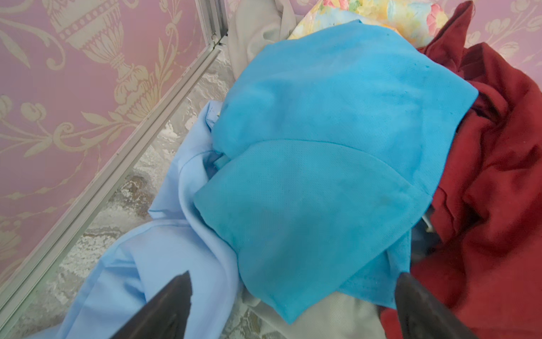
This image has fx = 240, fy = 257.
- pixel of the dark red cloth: (x=508, y=198)
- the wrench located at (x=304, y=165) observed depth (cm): Not in view
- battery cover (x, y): Not in the image
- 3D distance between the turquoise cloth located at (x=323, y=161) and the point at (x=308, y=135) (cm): 2
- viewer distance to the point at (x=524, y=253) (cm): 14
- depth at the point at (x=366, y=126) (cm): 17
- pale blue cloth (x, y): (x=160, y=253)
